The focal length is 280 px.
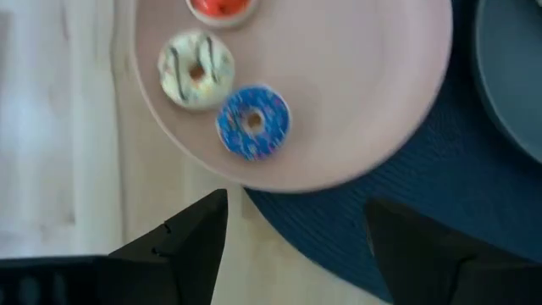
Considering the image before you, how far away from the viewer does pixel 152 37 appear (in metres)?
0.166

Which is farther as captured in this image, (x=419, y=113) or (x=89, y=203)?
(x=89, y=203)

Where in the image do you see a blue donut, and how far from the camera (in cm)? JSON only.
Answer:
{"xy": [252, 121], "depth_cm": 17.0}

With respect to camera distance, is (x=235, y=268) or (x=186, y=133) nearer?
(x=186, y=133)

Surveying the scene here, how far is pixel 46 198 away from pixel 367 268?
0.243m

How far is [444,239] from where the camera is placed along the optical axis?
67 millimetres

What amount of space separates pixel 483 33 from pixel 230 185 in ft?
0.642

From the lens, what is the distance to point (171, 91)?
0.165 metres

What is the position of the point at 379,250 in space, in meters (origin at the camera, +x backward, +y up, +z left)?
(-0.093, -0.032, -0.036)

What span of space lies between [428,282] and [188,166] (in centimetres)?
16.6

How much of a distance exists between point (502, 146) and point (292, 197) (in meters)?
0.147

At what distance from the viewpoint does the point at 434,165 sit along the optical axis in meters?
0.188

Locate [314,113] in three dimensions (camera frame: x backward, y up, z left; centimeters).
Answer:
(-18.2, 2.7, -2.7)

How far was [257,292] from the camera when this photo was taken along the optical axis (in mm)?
206

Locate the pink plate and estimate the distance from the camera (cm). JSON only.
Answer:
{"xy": [364, 101], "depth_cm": 18.1}

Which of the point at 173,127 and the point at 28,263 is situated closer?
the point at 28,263

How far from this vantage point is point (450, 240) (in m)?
0.067

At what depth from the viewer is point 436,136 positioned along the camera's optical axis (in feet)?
0.612

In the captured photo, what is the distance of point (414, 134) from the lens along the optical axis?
0.617ft
